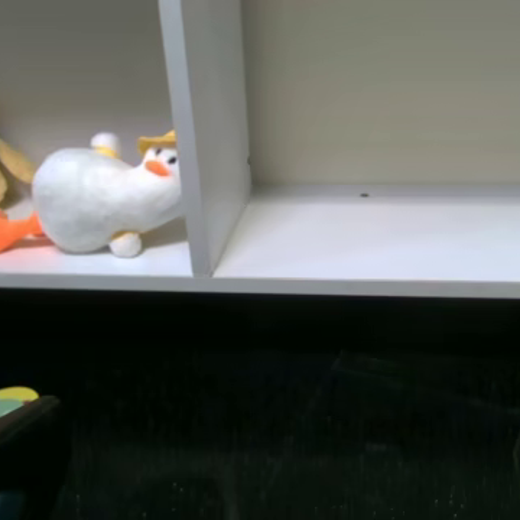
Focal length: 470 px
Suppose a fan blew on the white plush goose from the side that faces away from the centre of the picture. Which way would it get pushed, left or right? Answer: right
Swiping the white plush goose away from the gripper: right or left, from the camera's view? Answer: left
